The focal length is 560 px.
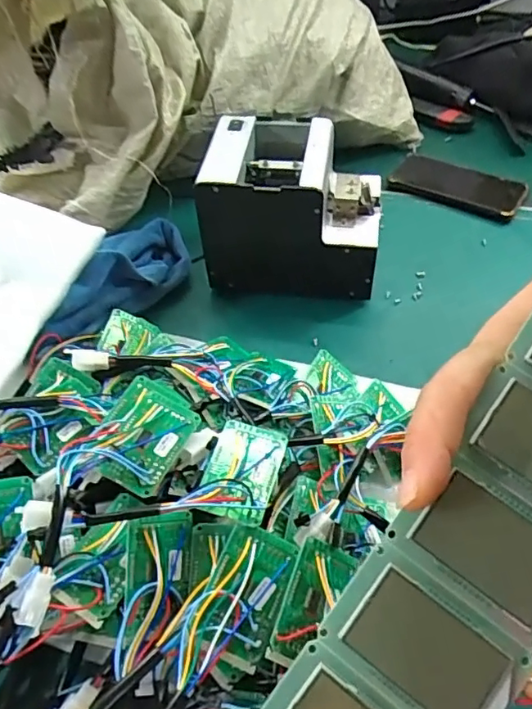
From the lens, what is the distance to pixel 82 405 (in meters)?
0.466

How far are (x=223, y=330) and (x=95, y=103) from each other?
0.317m

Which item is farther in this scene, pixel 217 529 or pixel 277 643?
pixel 217 529

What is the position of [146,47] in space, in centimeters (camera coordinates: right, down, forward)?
(-13.4, -34.5, 62.8)

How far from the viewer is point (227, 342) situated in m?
0.577

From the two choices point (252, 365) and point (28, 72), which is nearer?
point (252, 365)

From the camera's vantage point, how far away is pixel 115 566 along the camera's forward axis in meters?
0.380

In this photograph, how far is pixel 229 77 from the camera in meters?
0.675

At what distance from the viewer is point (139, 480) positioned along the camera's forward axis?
40.4cm

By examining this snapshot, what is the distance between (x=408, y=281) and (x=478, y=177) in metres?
0.201

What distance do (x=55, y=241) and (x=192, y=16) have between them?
0.356 meters

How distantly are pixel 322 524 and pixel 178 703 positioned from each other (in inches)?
5.70

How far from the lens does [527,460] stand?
400mm

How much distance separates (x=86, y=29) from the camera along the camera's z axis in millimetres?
629

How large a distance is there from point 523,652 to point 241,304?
47.2cm

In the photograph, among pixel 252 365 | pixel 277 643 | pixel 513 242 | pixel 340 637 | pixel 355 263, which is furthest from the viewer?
pixel 513 242

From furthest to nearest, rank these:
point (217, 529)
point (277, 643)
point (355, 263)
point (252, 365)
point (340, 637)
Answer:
1. point (355, 263)
2. point (252, 365)
3. point (217, 529)
4. point (277, 643)
5. point (340, 637)

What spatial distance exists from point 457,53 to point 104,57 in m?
0.546

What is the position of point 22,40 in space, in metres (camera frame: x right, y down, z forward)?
(-0.280, -0.362, 0.645)

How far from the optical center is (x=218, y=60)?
2.215 ft

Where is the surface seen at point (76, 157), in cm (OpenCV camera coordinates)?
(-23.5, -24.4, 69.5)

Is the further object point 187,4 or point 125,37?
point 187,4

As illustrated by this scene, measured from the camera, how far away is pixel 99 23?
0.611 m
